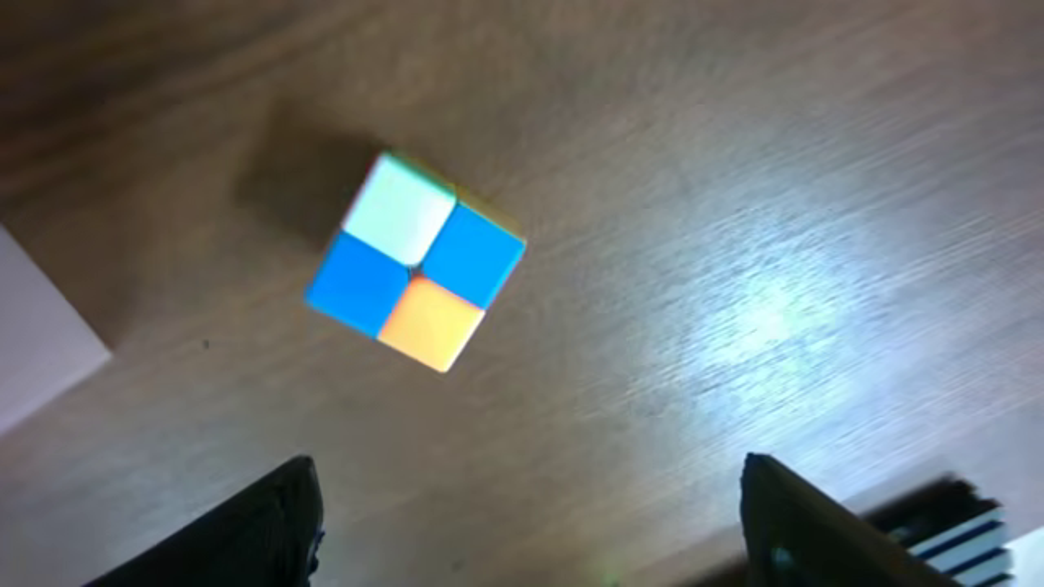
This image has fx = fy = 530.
> Does the two-by-two colour cube at (421, 258) measure wider than 11 cm across?
no
> How far away from the viewer does the two-by-two colour cube at (421, 258) sit?
15.5 cm
